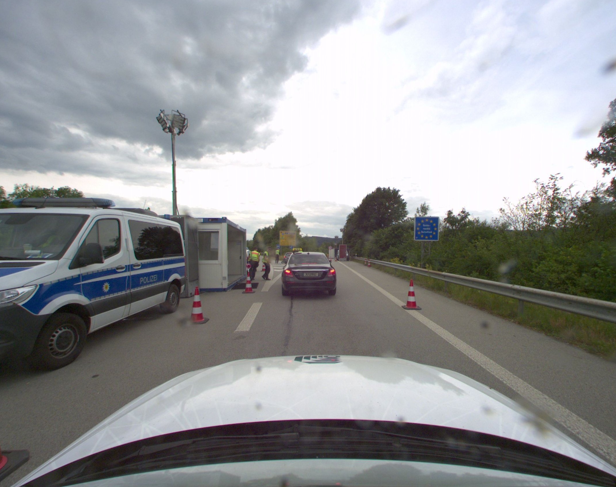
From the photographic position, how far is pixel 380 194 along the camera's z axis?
4644 cm

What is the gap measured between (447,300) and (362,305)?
290 cm

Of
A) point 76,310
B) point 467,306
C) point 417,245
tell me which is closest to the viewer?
point 76,310

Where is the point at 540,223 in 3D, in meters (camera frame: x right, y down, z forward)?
(10.40, -0.90, 12.30)

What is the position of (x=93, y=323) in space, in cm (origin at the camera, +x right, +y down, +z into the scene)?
(-327, 121, 433)

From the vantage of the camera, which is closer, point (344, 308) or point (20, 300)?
point (20, 300)

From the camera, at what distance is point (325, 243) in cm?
4631

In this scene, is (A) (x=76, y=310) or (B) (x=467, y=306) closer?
(A) (x=76, y=310)

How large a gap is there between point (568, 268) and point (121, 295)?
1147cm

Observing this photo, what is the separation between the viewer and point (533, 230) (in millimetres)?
12830

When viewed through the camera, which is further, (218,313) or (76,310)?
(218,313)

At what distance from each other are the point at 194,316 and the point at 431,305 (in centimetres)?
605

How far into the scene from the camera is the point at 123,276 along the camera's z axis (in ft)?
16.6

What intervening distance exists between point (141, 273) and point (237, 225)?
8058 millimetres

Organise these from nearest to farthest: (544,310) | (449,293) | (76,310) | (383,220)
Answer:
1. (76,310)
2. (544,310)
3. (449,293)
4. (383,220)

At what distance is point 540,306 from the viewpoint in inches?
244

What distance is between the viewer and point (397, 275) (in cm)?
1677

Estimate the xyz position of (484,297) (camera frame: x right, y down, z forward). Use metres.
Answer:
(5.00, 1.51, 7.75)

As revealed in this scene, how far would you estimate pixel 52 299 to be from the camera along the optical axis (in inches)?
141

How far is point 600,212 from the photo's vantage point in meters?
11.4

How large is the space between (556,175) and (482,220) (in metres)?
7.41

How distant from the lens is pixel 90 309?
4280mm

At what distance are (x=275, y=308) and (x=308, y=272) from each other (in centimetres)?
181
